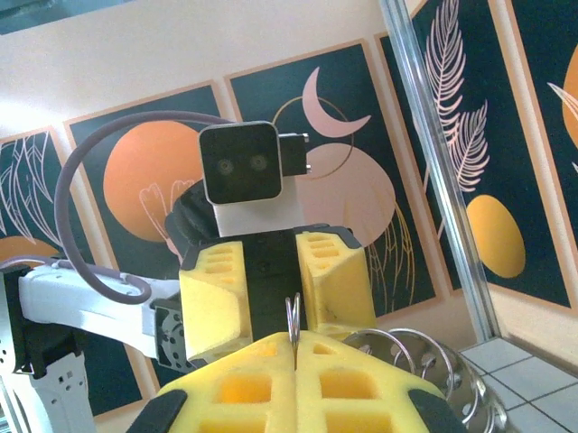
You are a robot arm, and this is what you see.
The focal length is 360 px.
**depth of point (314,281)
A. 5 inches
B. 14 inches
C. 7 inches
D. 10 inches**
A

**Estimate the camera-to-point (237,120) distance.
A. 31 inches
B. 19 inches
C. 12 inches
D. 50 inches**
A

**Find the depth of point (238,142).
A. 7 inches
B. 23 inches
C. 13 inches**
A

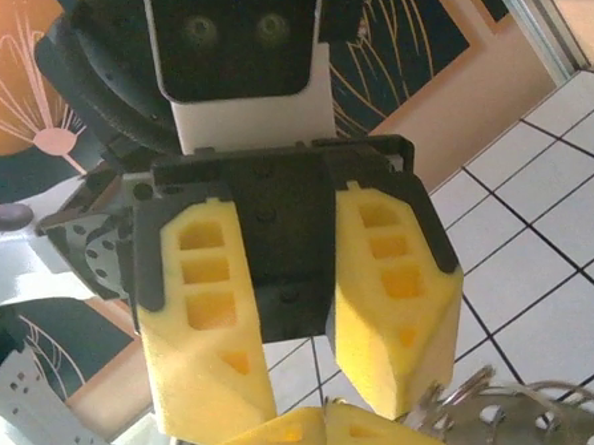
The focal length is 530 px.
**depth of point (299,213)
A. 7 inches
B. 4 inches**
A

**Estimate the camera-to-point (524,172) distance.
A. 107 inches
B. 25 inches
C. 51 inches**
B

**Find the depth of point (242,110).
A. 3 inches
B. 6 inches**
B

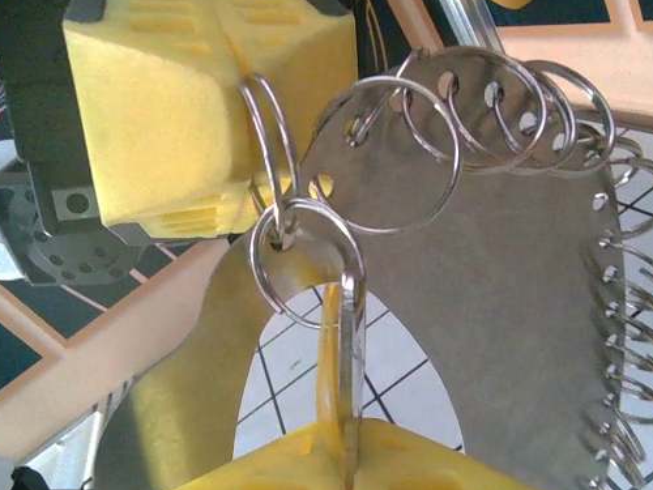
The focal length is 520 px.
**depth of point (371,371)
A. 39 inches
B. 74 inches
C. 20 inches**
C

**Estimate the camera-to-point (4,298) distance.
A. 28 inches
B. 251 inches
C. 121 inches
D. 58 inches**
A

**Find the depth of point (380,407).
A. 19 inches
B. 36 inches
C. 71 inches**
A

